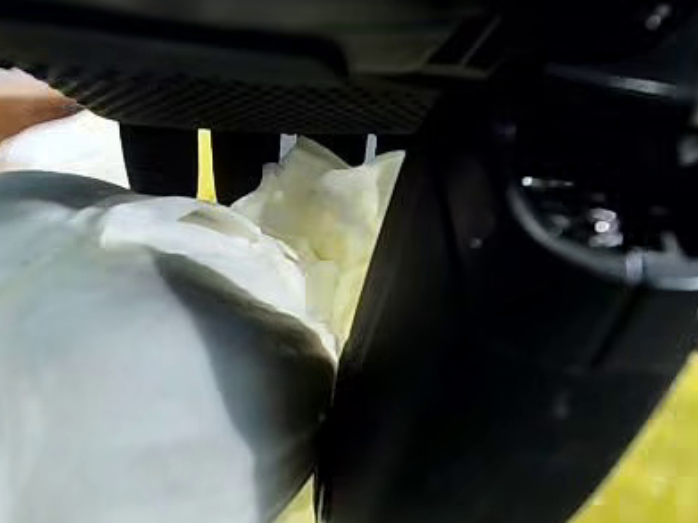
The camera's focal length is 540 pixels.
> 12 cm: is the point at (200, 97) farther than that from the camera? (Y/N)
N
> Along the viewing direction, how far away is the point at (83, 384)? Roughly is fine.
6 cm
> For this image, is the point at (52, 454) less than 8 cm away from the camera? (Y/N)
Y
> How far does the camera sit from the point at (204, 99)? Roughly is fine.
7 cm
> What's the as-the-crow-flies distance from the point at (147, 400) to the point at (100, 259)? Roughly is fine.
2 cm
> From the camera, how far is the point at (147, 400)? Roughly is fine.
6 cm
